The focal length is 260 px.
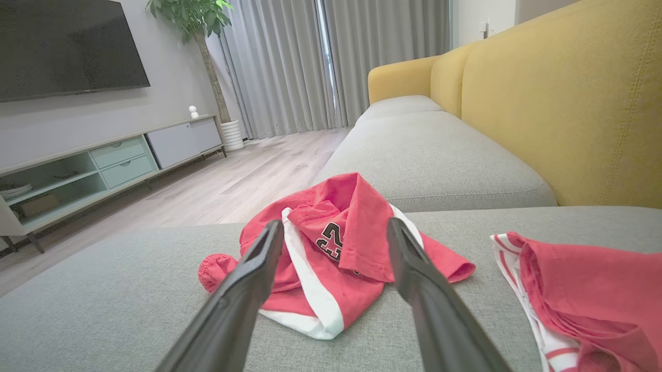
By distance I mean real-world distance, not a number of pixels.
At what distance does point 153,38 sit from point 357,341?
3.47 m

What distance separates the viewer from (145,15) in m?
2.43

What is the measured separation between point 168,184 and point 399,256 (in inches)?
108.40

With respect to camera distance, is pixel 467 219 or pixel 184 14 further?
pixel 184 14

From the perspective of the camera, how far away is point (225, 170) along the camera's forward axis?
2.44 metres

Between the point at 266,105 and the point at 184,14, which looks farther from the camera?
the point at 266,105

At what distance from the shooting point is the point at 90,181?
69.79 inches

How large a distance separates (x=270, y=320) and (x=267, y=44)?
3.97 metres

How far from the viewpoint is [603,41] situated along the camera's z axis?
1.279 feet

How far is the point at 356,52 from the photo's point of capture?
10.515ft

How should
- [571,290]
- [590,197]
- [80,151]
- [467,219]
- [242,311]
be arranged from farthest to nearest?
[80,151] > [590,197] > [467,219] > [571,290] > [242,311]

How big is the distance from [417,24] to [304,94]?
1.63 metres

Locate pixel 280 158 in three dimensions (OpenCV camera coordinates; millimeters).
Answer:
(-500, -477, 2508)

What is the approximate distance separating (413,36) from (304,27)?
1.37 m

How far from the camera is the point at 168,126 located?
88.97 inches

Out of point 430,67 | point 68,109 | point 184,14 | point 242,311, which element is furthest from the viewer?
point 184,14

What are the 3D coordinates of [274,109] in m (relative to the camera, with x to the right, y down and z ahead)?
(-0.831, -1.437, 3.740)

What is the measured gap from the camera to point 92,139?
197.7cm

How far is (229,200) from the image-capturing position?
5.511 ft

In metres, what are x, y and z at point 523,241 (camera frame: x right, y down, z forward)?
(0.166, 0.030, 0.216)

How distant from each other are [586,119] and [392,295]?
510 millimetres

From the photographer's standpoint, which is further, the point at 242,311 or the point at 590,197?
the point at 590,197

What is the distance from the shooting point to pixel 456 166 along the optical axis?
1.898 feet
